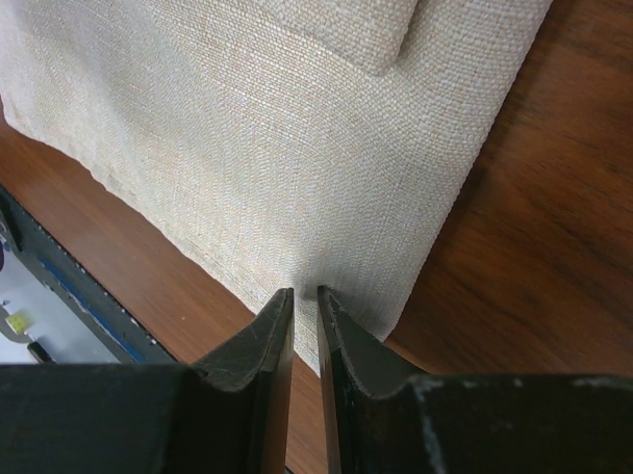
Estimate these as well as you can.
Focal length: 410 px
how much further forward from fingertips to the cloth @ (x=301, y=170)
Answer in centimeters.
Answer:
1.5 centimetres
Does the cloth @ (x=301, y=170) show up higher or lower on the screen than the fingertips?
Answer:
higher
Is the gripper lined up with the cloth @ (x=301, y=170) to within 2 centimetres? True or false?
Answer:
false
